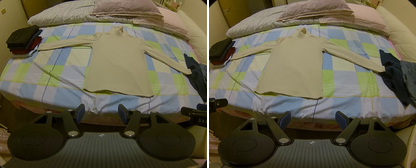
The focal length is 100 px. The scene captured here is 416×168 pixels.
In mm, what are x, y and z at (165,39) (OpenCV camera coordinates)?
(664, -459, 767)

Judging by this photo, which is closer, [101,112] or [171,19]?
[101,112]

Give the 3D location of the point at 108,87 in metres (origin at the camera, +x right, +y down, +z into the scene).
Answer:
(0.033, 0.019, 0.495)

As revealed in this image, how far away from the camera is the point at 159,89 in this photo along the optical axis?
497mm

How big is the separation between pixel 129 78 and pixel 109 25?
0.605 meters

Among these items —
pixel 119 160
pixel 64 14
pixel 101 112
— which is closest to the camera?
pixel 119 160

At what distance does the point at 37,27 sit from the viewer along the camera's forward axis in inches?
23.97

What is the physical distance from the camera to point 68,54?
623mm

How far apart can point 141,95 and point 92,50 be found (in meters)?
0.426

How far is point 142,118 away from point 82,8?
3.976ft

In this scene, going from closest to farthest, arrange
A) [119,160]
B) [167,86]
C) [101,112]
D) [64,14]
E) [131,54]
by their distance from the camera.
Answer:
[119,160]
[101,112]
[167,86]
[131,54]
[64,14]

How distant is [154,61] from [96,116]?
535mm

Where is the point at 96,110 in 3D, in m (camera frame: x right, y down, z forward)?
(-0.023, 0.126, 0.447)

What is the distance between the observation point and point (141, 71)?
0.557 meters

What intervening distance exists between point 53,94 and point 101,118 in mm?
285

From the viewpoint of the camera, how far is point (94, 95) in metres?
0.472

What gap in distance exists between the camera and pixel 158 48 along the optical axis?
68.7 centimetres

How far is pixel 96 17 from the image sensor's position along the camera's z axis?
804 mm

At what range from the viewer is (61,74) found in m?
0.531

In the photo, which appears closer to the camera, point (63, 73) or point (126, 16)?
point (63, 73)

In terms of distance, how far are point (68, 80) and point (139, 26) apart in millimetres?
867

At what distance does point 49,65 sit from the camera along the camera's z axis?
22.41 inches
